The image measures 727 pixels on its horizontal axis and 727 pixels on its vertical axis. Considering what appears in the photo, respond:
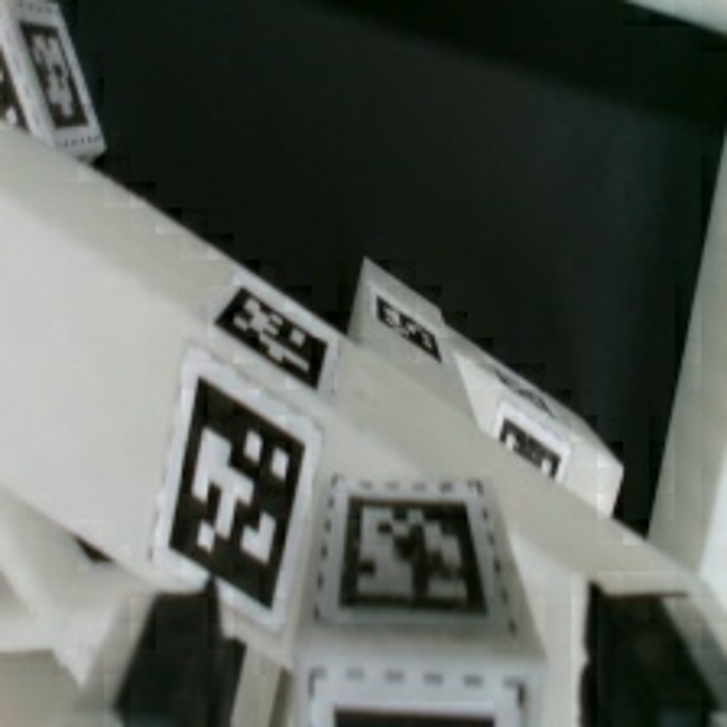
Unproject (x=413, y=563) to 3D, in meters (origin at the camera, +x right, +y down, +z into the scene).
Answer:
(0.007, 0.017, 0.074)

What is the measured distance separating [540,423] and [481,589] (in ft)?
0.352

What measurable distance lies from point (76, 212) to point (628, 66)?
0.168m

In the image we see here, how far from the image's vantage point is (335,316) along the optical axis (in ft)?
0.619

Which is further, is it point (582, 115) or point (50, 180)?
point (582, 115)

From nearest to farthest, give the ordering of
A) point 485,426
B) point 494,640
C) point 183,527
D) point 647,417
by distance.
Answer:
point 494,640, point 183,527, point 485,426, point 647,417

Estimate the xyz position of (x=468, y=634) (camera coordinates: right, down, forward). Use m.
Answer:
(0.013, 0.019, 0.064)

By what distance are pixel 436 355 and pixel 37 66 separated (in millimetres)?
127

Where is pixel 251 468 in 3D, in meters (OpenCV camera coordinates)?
(-0.021, 0.011, 0.092)

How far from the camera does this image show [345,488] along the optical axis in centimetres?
8.8

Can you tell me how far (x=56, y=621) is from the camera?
106 millimetres

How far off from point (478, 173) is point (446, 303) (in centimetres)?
2.8

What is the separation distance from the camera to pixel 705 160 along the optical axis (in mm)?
179

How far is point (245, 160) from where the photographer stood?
180 mm

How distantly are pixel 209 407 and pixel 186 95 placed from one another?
0.109 metres

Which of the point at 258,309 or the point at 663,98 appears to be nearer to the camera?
the point at 258,309

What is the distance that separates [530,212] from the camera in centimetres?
18.2

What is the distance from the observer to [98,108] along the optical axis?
7.01 inches

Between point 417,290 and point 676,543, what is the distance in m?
0.107

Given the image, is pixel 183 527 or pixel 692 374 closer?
pixel 183 527

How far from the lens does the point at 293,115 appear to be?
0.178m

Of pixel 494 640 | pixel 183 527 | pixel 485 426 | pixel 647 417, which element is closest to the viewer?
pixel 494 640

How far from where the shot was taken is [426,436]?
0.102 m
